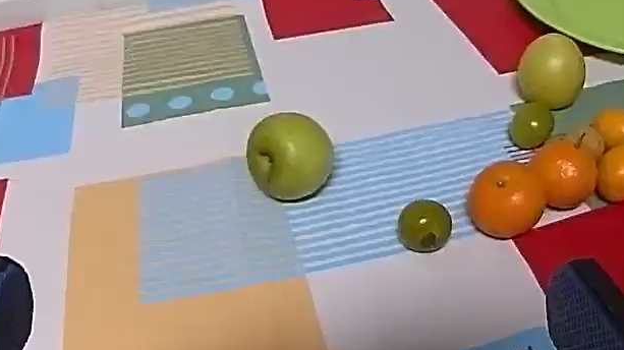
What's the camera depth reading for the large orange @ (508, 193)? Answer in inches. 12.0
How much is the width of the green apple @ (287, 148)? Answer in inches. 1.9
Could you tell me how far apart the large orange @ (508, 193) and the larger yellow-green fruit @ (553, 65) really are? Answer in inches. 5.0
